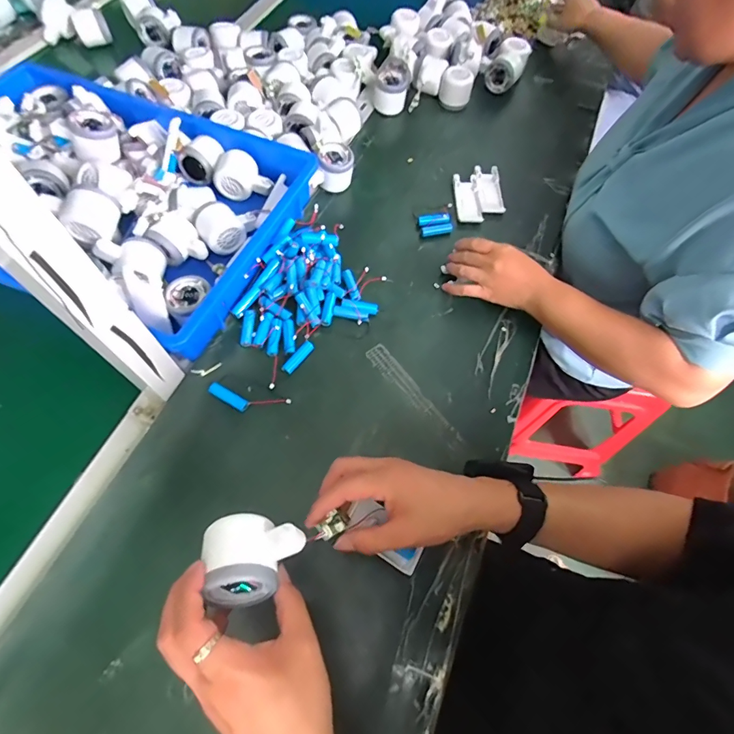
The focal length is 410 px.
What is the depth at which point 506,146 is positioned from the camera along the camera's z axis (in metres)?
0.766

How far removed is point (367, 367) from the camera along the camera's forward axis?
0.550 m

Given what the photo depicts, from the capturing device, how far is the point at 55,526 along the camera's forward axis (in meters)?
0.449

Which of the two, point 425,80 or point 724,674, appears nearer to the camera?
point 724,674

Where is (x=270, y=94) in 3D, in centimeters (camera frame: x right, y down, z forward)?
(-17.6, -50.0, 75.6)

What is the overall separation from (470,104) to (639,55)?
0.315 m

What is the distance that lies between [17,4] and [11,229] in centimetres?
114.5

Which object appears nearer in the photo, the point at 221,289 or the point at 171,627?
the point at 171,627

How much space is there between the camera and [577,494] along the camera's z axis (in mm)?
386

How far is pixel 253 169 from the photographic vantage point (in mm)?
654

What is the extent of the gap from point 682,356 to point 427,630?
40.7 cm

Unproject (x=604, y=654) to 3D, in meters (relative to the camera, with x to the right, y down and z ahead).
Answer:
(0.192, 0.233, 0.334)

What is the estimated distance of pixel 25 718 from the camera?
370 millimetres

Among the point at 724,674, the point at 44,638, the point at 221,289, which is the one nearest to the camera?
the point at 724,674

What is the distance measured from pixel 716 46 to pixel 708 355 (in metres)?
0.321

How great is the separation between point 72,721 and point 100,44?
1.169 meters

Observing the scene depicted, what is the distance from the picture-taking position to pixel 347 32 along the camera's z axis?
830 millimetres

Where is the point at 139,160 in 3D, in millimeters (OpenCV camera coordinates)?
(-350, -319, 636)

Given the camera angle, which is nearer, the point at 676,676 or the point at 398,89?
the point at 676,676

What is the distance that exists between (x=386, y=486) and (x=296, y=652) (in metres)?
0.134

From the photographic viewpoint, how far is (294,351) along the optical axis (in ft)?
1.772

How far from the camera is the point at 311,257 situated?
1.907ft

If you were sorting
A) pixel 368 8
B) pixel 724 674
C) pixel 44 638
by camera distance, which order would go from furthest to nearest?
1. pixel 368 8
2. pixel 44 638
3. pixel 724 674
